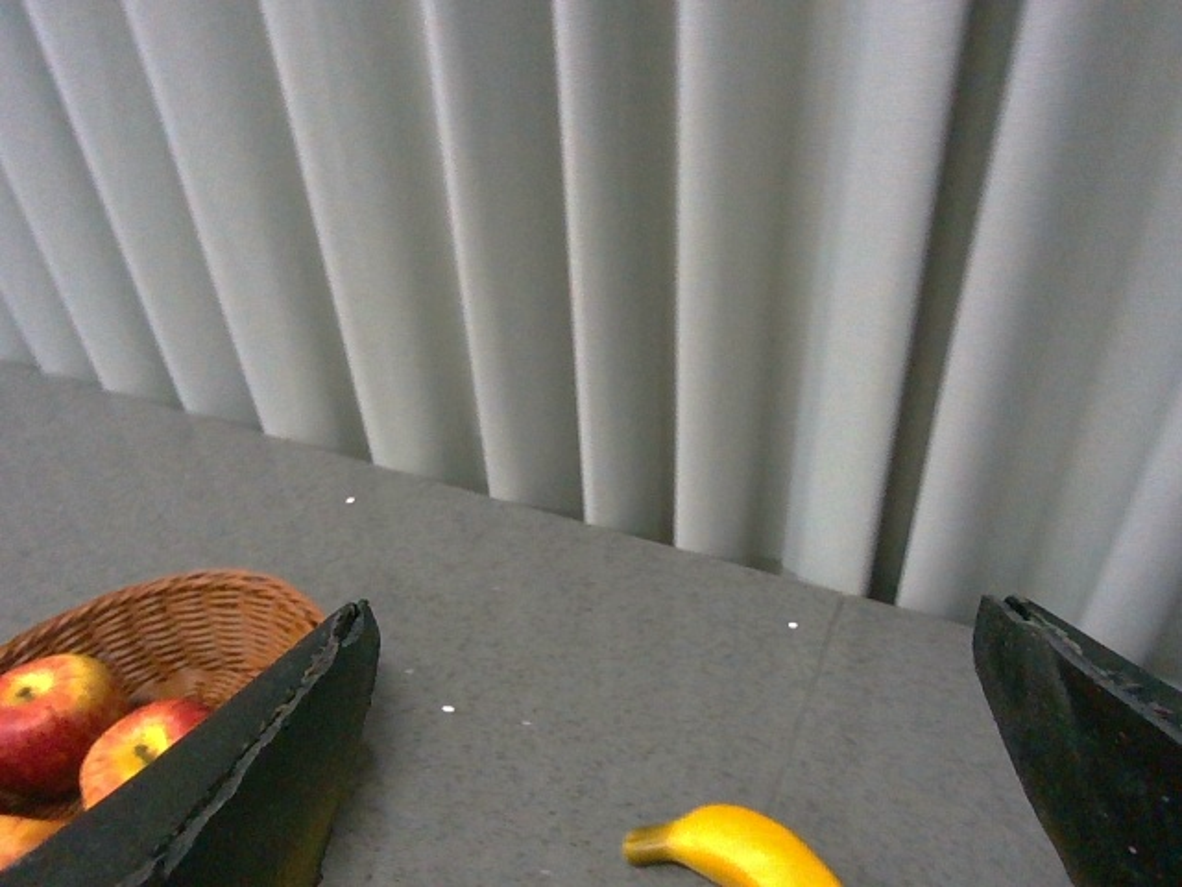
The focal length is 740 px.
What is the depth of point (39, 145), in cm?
72.7
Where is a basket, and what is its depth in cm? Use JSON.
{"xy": [194, 636], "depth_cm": 50.6}
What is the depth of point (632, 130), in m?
0.48
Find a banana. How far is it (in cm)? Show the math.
Location: (732, 845)
Opposite edges: (623, 845), (806, 845)
Size in the image = 806 - 623 = 183 px
Actual size ≈ 9.2 cm
Depth = focal length × actual size / size in the image = 740 × 9.2 / 183 = 37.2 cm
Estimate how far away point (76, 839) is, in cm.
6.0
